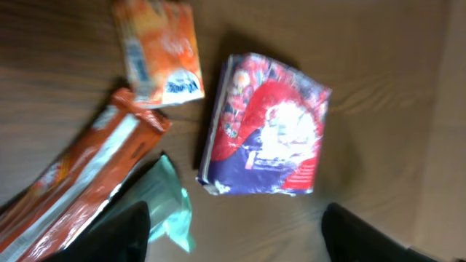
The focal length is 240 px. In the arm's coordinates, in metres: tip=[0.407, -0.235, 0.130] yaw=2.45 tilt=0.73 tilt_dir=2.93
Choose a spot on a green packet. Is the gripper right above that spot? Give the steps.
Green packet: at (157, 189)
Where the gripper would land: (144, 158)
Offset right in the image ≈ 0.007 m
Offset up in the image ≈ -0.026 m
Image right, in the arm's axes = (cos(yaw), sin(yaw)) = (cos(2.45), sin(2.45)) = (-0.770, 0.638)
Image up, in the arm's axes = (-sin(yaw), cos(yaw)) = (-0.638, -0.770)
Move = offset right * image right + offset up * image up = 0.007 * (-0.770, 0.638) + (-0.026) * (-0.638, -0.770) = (0.011, 0.024) m
Target = tip + move = (0.407, -0.235) + (0.011, 0.024) = (0.418, -0.211) m
Distance to move = sqrt(0.011^2 + 0.024^2) = 0.026 m
Lined up (within 0.02 m)? 0.026 >= 0.02, so no
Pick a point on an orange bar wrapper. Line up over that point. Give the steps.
Orange bar wrapper: at (154, 22)
Where the gripper would land: (144, 158)
Offset right in the image ≈ 0.006 m
Offset up in the image ≈ 0.097 m
Image right, in the arm's axes = (cos(yaw), sin(yaw)) = (cos(2.45), sin(2.45)) = (-0.770, 0.638)
Image up, in the arm's axes = (-sin(yaw), cos(yaw)) = (-0.638, -0.770)
Move = offset right * image right + offset up * image up = 0.006 * (-0.770, 0.638) + 0.097 * (-0.638, -0.770) = (-0.067, -0.071) m
Target = tip + move = (0.407, -0.235) + (-0.067, -0.071) = (0.340, -0.306) m
Distance to move = sqrt((-0.067)^2 + (-0.071)^2) = 0.098 m
Lined up already (within 0.02 m)? 0.098 >= 0.02, so no
